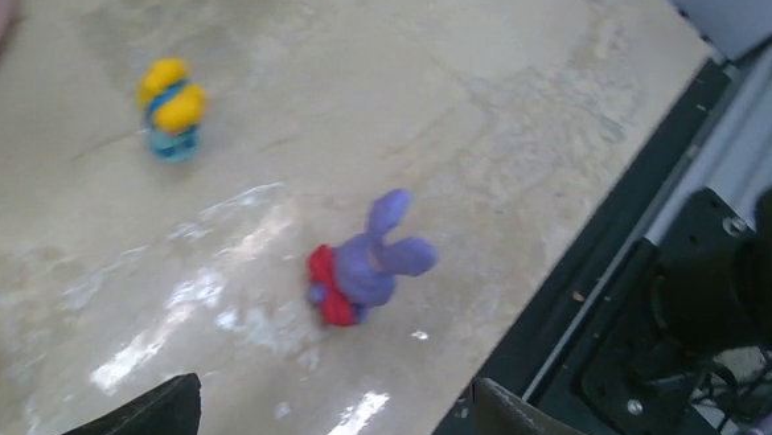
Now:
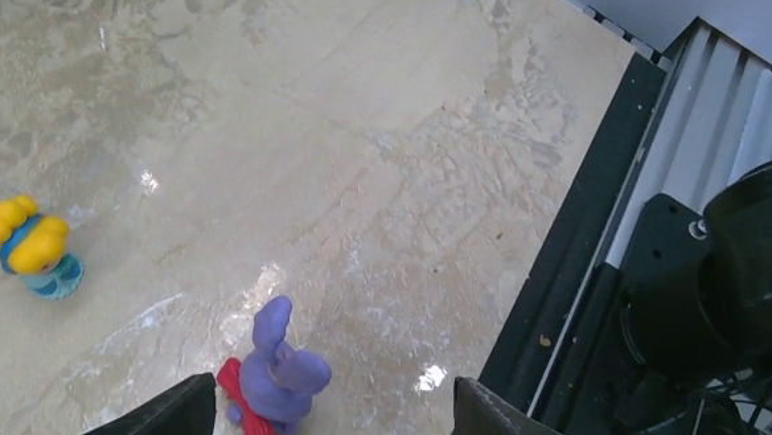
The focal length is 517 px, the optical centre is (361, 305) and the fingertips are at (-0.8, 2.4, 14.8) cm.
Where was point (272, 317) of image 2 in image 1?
[390, 206]
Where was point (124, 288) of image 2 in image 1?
[232, 167]
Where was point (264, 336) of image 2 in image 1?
[380, 220]
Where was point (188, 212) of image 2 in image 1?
[295, 111]
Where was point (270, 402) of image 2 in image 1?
[360, 283]
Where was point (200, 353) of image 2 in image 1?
[292, 237]
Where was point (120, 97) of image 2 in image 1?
out of view
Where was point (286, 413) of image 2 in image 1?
[370, 296]
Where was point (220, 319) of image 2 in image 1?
[312, 211]
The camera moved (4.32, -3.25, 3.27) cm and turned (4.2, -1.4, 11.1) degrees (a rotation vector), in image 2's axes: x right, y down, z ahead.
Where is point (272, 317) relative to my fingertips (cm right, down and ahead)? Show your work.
Same point in image 1: (390, 206)
Lens distortion: small
Without the rotation = (390, 206) rotated by (-4.2, 1.4, -11.1) degrees = (386, 240)
Disparity in x = 386 − 272 = 114 px
Pixels from centre = 386 − 361 = 25 px
Depth = (focal length × move right − pixels from centre × move ahead) ÷ disparity = (517 × 4.32 − 25 × 3.27) ÷ 114 = (2233.44 − 81.75) ÷ 114 = 2151.69 ÷ 114 = 18.9 cm
Right of the camera = (x − centre x) × depth ÷ focal length = (272 − 361) × 18.9 ÷ 517 = -3.3 cm
Down from the camera = (y − centre y) × depth ÷ focal length = (317 − 305) × 18.9 ÷ 517 = 0.4 cm
Offset = (right, down, depth) − fingertips = (-3.3, 0.4, 18.9) − (-0.8, 2.4, 14.8) = (-2.5, -2.0, 4.1) cm
Would the fingertips close on that exact spot? no
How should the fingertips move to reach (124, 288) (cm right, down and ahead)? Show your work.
Same point in image 1: (232, 167)
Lens distortion: small
Without the rotation = (232, 167) rotated by (-4.2, 1.4, -11.1) degrees = (227, 233)
Disparity in x = 227 − 124 = 103 px
Pixels from centre = 227 − 361 = -134 px
Depth = (focal length × move right − pixels from centre × move ahead) ÷ disparity = (517 × 4.32 − (-134) × 3.27) ÷ 103 = (2233.44 − (-438.18)) ÷ 103 = 2671.62 ÷ 103 = 25.9 cm
Right of the camera = (x − centre x) × depth ÷ focal length = (124 − 361) × 25.9 ÷ 517 = -11.9 cm
Down from the camera = (y − centre y) × depth ÷ focal length = (288 − 305) × 25.9 ÷ 517 = -0.9 cm
Offset = (right, down, depth) − fingertips = (-11.9, -0.9, 25.9) − (-0.8, 2.4, 14.8) = (-11.1, -3.3, 11.1) cm
Would the fingertips close on that exact spot? no
